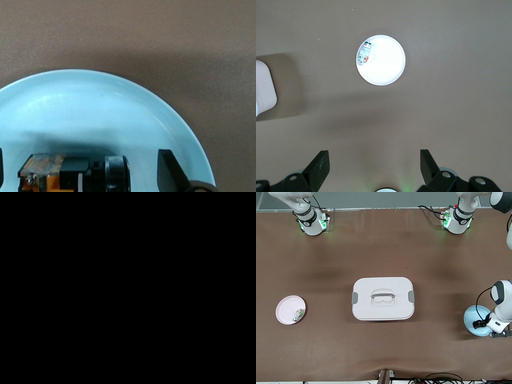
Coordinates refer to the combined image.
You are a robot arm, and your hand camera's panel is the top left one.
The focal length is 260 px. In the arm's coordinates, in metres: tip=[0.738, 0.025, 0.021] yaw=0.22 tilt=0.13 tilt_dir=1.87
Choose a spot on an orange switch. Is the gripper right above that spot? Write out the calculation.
Orange switch: at (74, 187)
Spot straight below the gripper: (80, 164)
Offset right in the image ≈ -0.002 m
Offset up in the image ≈ -0.010 m
Image right, in the arm's axes = (cos(yaw), sin(yaw)) = (cos(0.22), sin(0.22)) = (0.976, 0.218)
Image up, in the arm's axes = (-sin(yaw), cos(yaw)) = (-0.218, 0.976)
Move = offset right × image right + offset up × image up = -0.002 × (0.976, 0.218) + (-0.010) × (-0.218, 0.976) = (0.000, -0.010) m
New position = tip + move = (0.738, 0.025) + (0.000, -0.010) = (0.738, 0.015) m
Distance to move = √(0.000² + (-0.010)²) = 0.010 m
Lined up (within 0.02 m)? 0.010 < 0.02, so yes
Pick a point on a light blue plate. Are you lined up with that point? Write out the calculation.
Light blue plate: at (74, 102)
Spot straight below the gripper: (80, 164)
Offset right in the image ≈ -0.004 m
Offset up in the image ≈ 0.038 m
Image right, in the arm's axes = (cos(yaw), sin(yaw)) = (cos(0.22), sin(0.22)) = (0.976, 0.218)
Image up, in the arm's axes = (-sin(yaw), cos(yaw)) = (-0.218, 0.976)
Move = offset right × image right + offset up × image up = -0.004 × (0.976, 0.218) + 0.038 × (-0.218, 0.976) = (-0.012, 0.036) m
New position = tip + move = (0.738, 0.025) + (-0.012, 0.036) = (0.726, 0.061) m
Distance to move = √((-0.012)² + 0.036²) = 0.038 m
Lined up (within 0.02 m)? 0.038 ≥ 0.02, so no
